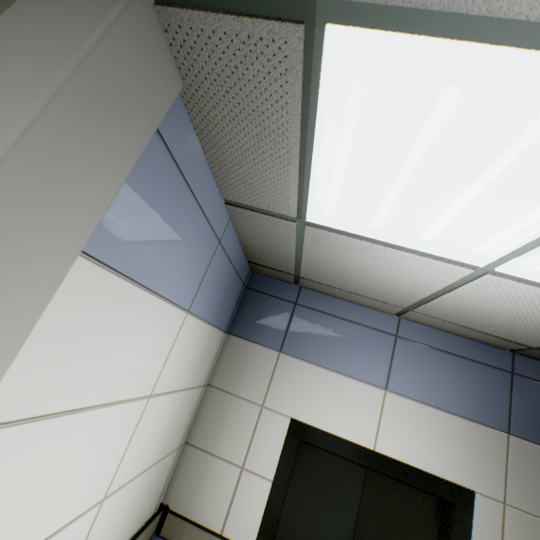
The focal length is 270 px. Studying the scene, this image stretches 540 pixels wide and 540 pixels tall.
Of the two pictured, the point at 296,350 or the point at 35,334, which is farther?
the point at 296,350

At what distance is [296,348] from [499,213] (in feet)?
6.36

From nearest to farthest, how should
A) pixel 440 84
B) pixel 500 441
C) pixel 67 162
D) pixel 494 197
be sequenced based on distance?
pixel 67 162 < pixel 440 84 < pixel 494 197 < pixel 500 441

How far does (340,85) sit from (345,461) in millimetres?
2735

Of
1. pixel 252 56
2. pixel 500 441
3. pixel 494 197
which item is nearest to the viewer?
pixel 252 56

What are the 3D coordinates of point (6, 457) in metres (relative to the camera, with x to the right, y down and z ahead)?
(-0.76, 0.54, 0.77)

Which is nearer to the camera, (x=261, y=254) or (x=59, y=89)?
(x=59, y=89)

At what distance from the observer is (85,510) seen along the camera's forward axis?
1229 millimetres

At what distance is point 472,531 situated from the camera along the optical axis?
2.05m

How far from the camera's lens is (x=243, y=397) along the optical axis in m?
2.48

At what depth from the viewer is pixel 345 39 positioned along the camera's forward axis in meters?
0.69

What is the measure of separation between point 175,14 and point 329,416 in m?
2.70

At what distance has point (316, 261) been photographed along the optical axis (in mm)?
2041

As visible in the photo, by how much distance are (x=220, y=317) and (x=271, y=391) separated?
2.78ft

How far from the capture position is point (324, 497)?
2270 mm

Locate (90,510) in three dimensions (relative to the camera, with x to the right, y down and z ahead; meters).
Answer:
(-0.84, 1.13, 1.27)

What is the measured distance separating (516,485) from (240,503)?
220 centimetres

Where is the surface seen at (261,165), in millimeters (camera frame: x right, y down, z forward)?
(-41, -482, 1248)

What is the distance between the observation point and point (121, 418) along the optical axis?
50.8 inches

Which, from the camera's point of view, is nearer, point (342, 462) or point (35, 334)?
point (35, 334)

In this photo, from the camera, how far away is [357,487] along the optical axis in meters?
2.28

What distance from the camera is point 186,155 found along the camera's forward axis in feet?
3.85

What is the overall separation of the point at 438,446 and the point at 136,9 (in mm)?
3179
